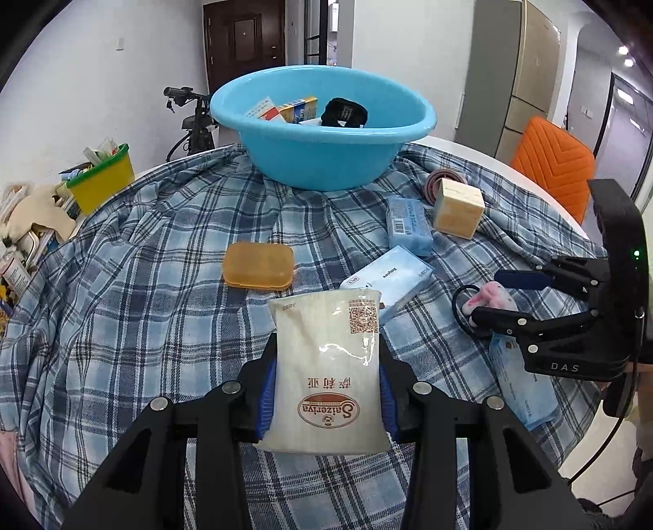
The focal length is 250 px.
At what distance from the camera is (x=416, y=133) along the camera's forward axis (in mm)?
221

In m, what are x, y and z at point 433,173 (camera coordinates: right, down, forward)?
(0.138, -0.131, 0.285)

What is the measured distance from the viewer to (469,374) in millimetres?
159

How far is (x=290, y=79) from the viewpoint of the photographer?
0.34m

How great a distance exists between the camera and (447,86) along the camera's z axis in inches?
50.92

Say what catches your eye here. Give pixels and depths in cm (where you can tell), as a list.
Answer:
- white packet (327, 367): 9.5 cm
- blue basin (323, 126)

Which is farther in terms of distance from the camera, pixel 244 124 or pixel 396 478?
pixel 244 124

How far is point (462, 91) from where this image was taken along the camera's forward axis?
1328mm

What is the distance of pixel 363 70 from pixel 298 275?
1.60m

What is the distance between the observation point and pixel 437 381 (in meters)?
0.16

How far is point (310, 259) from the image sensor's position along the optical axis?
9.30 inches

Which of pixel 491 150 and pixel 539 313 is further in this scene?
pixel 491 150

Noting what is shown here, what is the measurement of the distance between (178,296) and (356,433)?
19.4 centimetres

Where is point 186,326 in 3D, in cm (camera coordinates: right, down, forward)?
(-11.5, 4.2, 17.9)

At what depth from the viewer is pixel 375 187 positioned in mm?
336

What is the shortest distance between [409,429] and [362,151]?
254mm

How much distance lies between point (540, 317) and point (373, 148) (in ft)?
0.84

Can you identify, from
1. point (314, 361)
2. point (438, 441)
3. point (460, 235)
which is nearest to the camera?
point (438, 441)
